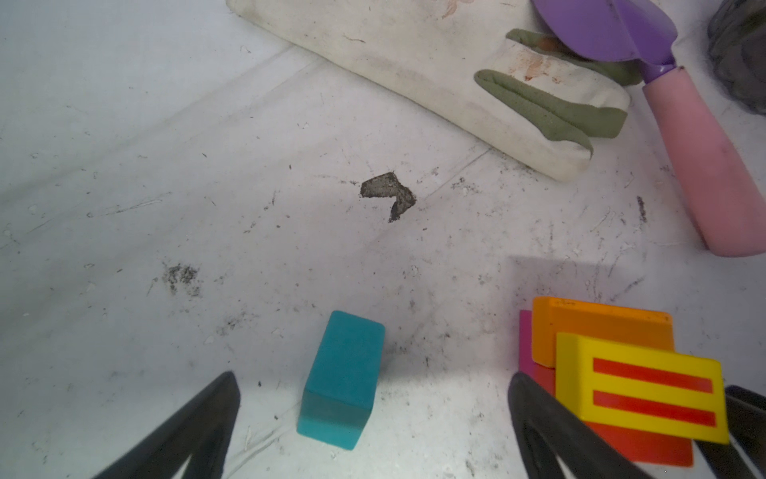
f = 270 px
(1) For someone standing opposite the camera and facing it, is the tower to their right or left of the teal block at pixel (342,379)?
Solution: Left
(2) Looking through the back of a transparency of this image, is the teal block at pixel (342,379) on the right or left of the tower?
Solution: Right
